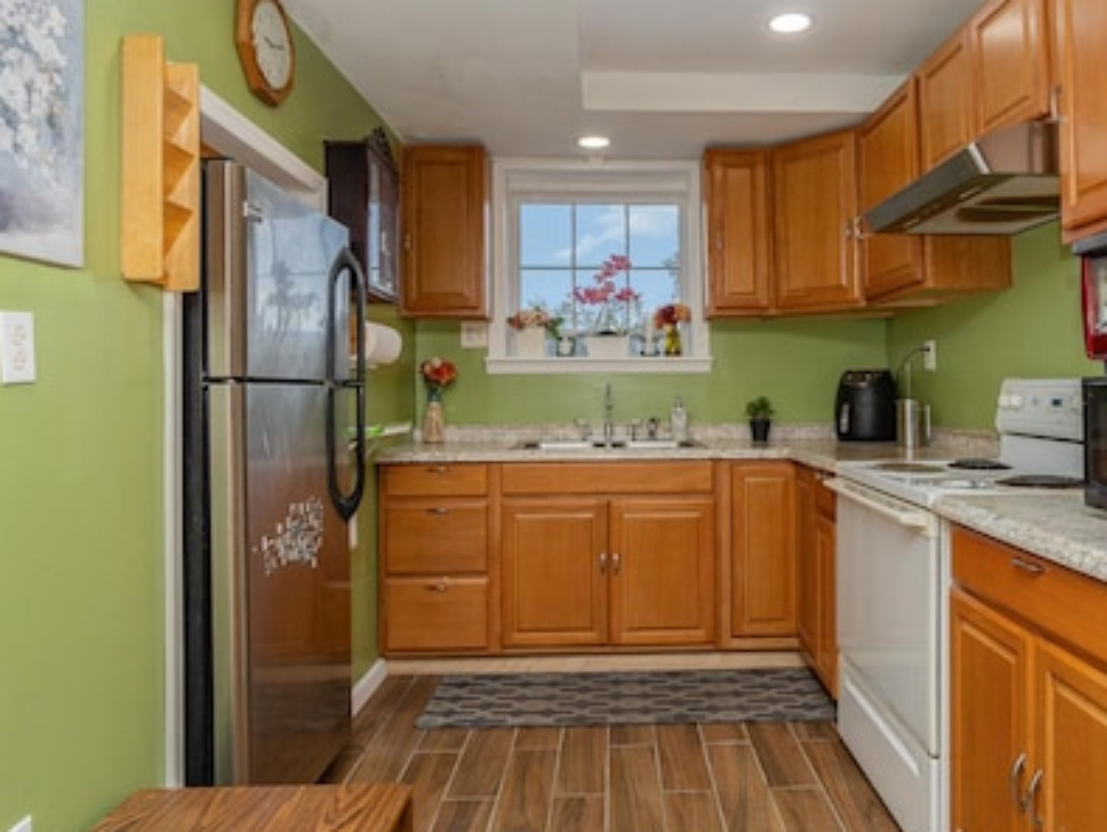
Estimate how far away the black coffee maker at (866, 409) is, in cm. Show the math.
Opposite edges: (866, 369), (866, 442)
True span: about 33.9 cm
Span in the image = 442 - 369 = 73 px
Focal length: about 810 px
Distance from the camera = focal length * true span / span in the image = 810 * 33.9 / 73 = 376.2 cm
